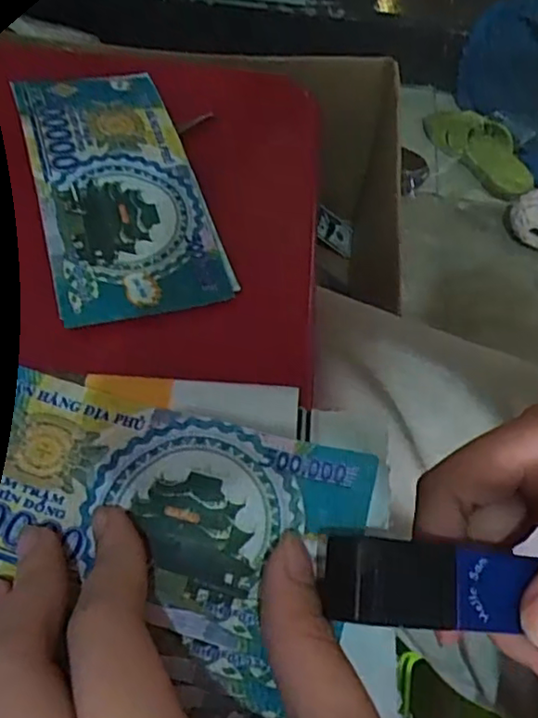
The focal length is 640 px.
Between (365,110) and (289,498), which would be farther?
(365,110)

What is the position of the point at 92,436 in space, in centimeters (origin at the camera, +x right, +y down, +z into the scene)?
(-5.5, 2.4, 20.0)

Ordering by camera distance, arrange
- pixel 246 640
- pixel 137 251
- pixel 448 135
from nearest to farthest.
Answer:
1. pixel 246 640
2. pixel 137 251
3. pixel 448 135

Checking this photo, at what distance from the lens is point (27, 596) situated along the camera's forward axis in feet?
0.496

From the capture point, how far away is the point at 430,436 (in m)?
0.314

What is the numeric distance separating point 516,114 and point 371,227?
1.259ft

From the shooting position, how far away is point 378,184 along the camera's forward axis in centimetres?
90.5

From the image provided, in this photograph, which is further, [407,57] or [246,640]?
[407,57]

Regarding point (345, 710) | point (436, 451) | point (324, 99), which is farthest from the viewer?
point (324, 99)

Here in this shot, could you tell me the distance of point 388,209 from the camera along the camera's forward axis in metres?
0.925

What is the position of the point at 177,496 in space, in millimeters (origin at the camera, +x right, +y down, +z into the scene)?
(-27, 41, 189)

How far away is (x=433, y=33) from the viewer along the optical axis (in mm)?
1113

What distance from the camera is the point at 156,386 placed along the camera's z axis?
0.210 m

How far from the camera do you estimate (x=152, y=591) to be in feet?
0.572

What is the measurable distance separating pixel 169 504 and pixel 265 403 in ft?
0.142

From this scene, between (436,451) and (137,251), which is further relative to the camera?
(436,451)

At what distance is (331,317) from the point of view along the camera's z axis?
33.8 cm

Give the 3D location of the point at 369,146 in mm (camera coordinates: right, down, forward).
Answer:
(134, -283, 865)

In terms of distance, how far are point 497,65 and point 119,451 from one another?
114.4 centimetres

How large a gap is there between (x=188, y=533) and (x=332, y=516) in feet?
0.137

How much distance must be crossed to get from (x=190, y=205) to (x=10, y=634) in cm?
17.7

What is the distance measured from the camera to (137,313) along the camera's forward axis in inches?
9.17

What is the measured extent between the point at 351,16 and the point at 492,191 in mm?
391
